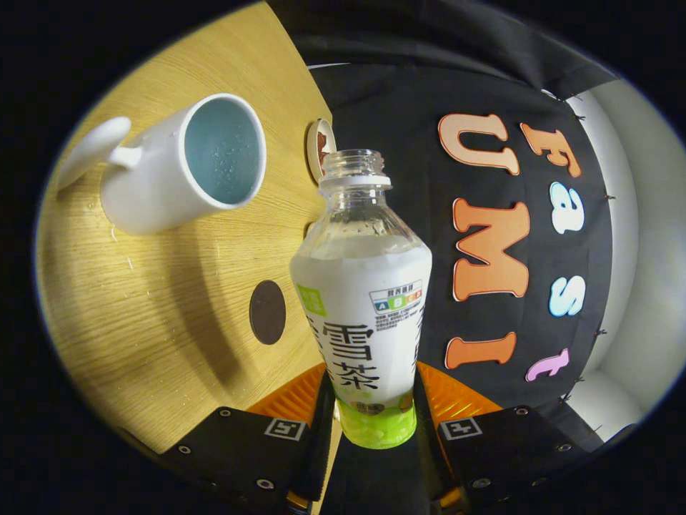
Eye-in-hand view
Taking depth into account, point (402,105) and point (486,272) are 79.5 centimetres apart.
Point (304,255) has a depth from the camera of 8.7 centimetres.
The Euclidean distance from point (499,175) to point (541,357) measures 88.1 centimetres.
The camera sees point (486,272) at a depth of 66.1 centimetres.
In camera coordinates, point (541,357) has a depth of 62.9 centimetres.
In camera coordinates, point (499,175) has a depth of 66.0 centimetres.
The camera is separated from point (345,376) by 9.8 centimetres.
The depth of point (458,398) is 8.4 centimetres.
